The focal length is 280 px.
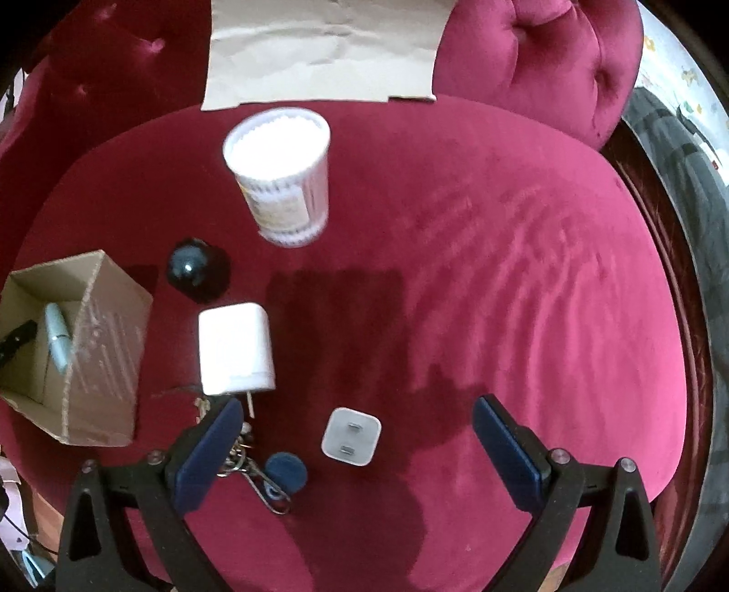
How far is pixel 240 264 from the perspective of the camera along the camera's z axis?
0.618ft

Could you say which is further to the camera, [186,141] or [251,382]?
[186,141]

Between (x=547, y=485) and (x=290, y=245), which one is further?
(x=290, y=245)

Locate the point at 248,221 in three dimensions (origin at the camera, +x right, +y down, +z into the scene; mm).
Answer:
(-89, -74, 200)

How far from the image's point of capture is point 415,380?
17.1 centimetres

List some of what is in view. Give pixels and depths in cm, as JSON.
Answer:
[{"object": "small white charger plug", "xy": [351, 437], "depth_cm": 13.2}, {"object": "blue round tag", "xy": [284, 472], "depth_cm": 14.3}, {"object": "white rounded box", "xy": [234, 349], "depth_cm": 14.7}]

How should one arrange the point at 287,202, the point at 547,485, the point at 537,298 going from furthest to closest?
the point at 537,298 > the point at 287,202 > the point at 547,485

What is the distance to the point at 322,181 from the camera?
0.501ft

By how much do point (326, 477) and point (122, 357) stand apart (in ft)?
0.506

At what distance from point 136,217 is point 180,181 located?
5.8cm

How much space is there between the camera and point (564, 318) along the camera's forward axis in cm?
19.3

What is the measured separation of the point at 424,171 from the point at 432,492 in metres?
0.255

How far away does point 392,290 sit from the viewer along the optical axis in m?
0.188

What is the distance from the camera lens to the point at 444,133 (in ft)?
0.819

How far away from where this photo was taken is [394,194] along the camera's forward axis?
21.5 centimetres

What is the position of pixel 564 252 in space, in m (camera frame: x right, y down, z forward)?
(0.197, -0.061, 0.213)

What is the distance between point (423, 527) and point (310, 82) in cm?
45.6

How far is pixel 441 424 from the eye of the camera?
0.533ft
